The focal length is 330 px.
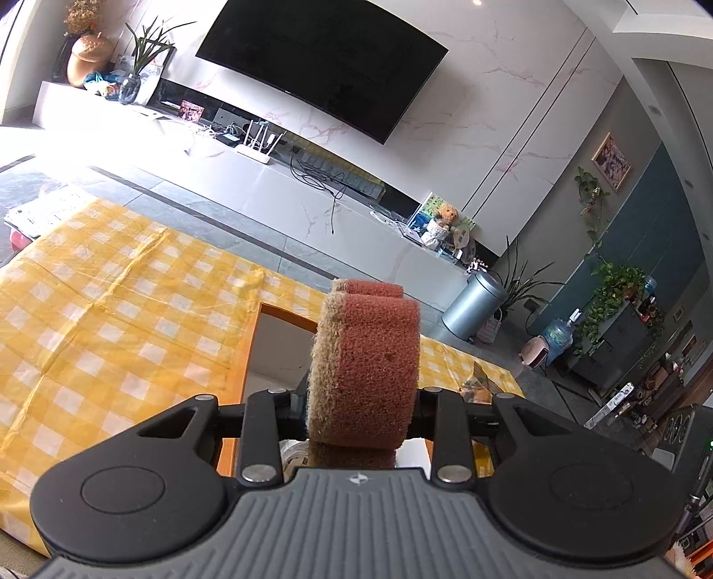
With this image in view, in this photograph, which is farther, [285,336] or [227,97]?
[227,97]

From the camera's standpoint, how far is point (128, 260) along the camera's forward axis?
0.416 metres

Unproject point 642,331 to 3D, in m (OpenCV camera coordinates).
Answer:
(2.802, 0.329, 2.373)

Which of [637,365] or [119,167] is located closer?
[119,167]

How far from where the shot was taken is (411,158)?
1.773 m

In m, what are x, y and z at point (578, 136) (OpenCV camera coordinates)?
(1.494, -1.096, 1.691)

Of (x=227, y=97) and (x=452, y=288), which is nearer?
(x=227, y=97)

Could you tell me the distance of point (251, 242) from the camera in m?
1.472

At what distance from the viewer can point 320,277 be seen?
157.1cm

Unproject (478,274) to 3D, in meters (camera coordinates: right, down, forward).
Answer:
(0.699, -0.137, 1.842)

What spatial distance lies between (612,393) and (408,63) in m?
3.818

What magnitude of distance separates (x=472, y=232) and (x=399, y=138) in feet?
2.546

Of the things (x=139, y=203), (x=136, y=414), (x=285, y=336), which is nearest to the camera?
(x=136, y=414)

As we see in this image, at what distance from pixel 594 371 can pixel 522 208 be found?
73.54 inches

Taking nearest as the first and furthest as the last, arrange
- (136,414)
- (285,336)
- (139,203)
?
(136,414), (285,336), (139,203)

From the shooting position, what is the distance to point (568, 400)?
2191mm

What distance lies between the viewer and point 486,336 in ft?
6.667

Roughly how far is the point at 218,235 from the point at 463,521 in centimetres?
148.5

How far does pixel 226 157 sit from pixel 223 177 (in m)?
0.107

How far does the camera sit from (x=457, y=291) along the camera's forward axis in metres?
2.017

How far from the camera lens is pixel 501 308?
2.103m

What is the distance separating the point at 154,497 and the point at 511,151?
2.197 meters

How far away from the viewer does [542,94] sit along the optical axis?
5.082 feet
